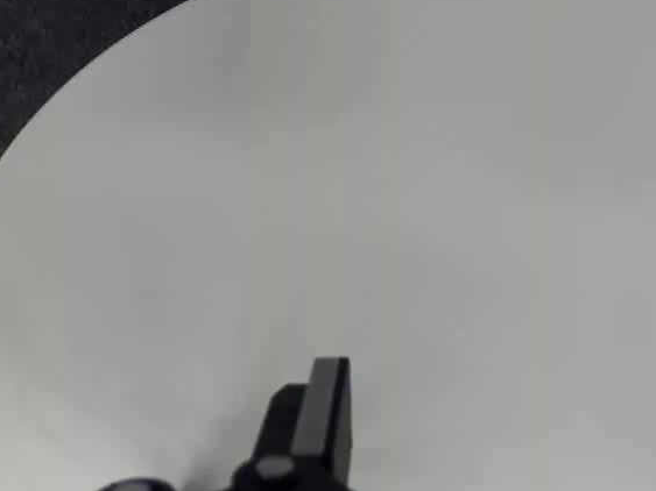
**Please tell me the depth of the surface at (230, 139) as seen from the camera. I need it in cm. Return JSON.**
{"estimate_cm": 62.4}

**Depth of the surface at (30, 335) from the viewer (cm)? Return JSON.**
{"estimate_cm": 77.4}

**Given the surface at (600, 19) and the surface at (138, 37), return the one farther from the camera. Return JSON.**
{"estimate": "surface at (138, 37)"}

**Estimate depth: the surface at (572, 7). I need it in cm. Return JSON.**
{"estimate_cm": 50.0}

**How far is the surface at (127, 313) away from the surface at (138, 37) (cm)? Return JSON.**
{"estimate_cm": 24.0}

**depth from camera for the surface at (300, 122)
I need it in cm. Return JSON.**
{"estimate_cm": 59.8}

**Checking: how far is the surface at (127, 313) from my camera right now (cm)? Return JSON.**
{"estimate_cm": 72.2}

